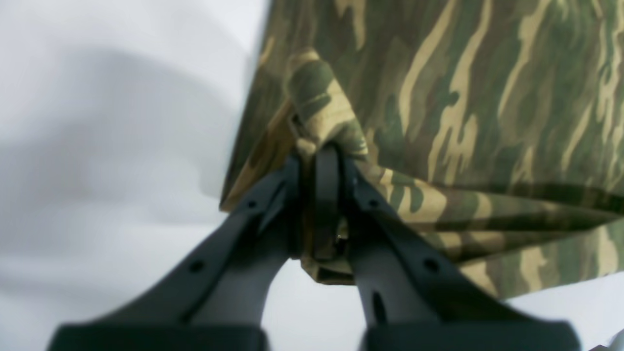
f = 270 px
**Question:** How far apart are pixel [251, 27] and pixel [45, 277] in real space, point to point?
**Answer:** 21.8 centimetres

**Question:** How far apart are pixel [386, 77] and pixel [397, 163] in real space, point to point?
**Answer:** 5.4 centimetres

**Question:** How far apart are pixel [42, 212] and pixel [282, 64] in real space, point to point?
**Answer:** 18.3 centimetres

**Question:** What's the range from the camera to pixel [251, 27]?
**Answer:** 16.7 centimetres

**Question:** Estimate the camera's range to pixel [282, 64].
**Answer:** 17.0 centimetres

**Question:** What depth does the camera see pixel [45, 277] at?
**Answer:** 18.2 centimetres

